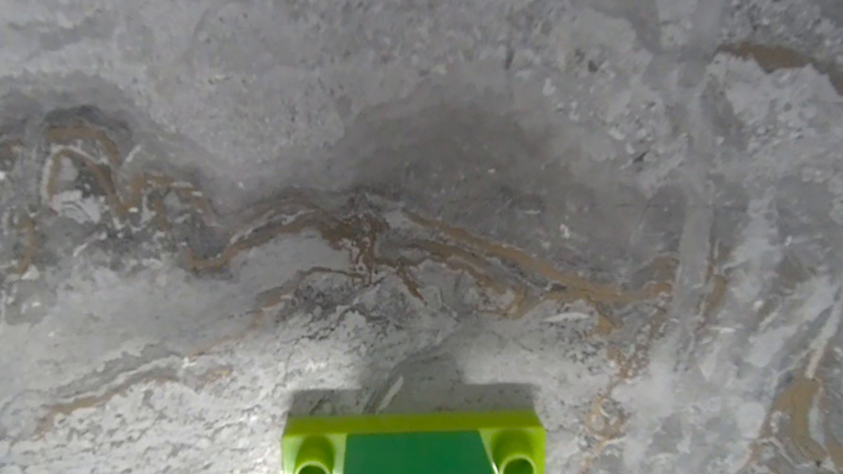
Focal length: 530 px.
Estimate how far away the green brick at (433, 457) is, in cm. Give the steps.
Actual size ≈ 3.2 cm
Endpoints: (343, 459), (488, 456)
Apparent size = √((488 - 343)² + (459 - 456)²) = 145 px
Depth = focal length · actual size / apparent size = 530 · 3.2 / 145 = 11.7 cm
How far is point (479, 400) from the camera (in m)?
0.135
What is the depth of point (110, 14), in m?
0.117
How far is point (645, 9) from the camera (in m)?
0.117
